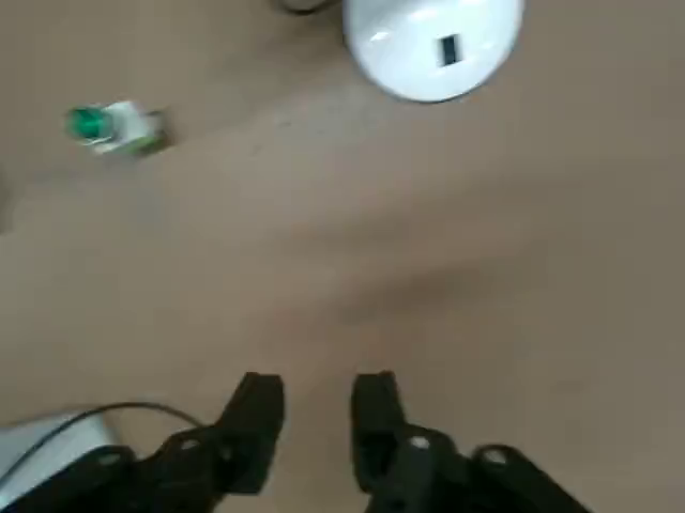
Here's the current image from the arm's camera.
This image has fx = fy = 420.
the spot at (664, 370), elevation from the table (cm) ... 0
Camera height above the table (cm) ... 38
